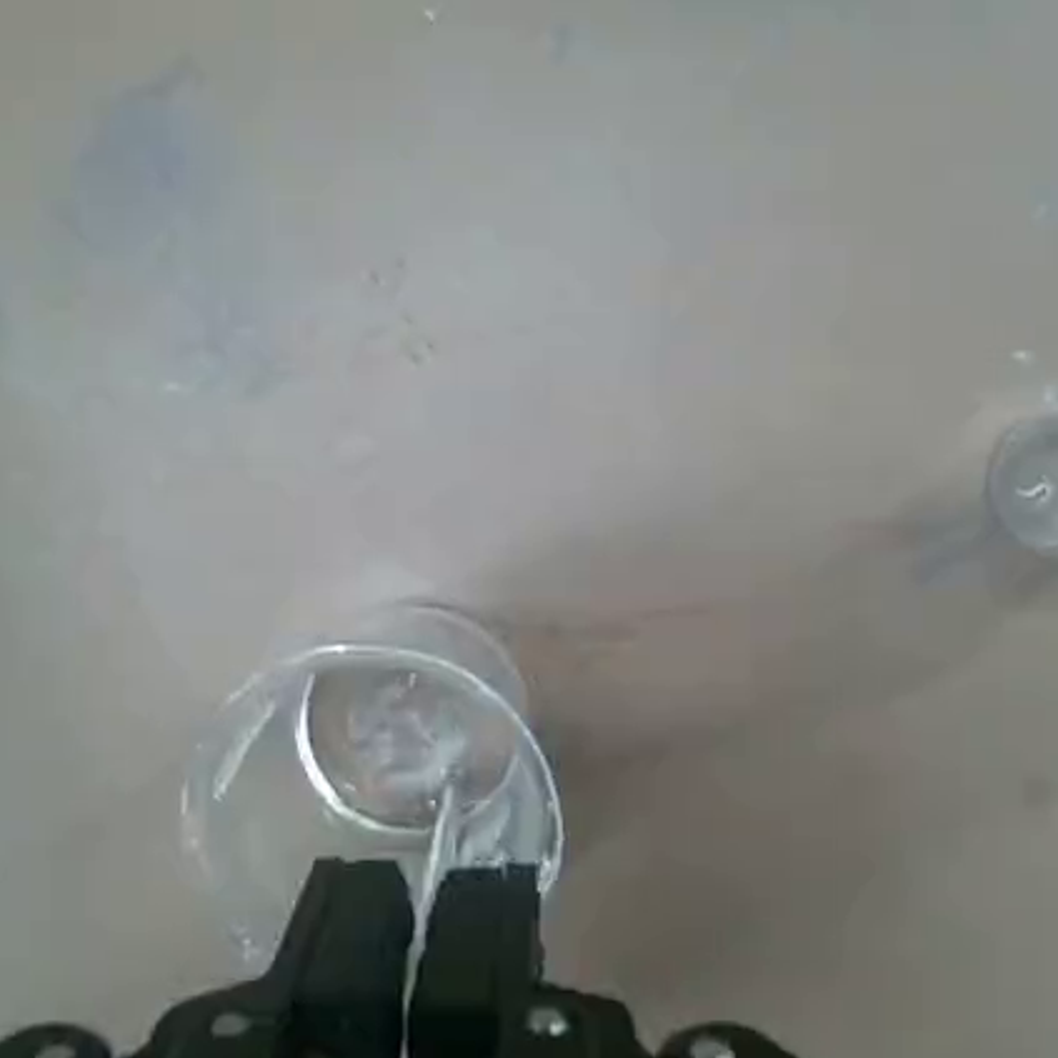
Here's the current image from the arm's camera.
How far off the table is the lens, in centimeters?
29 centimetres
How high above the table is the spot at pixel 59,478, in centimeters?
0 centimetres
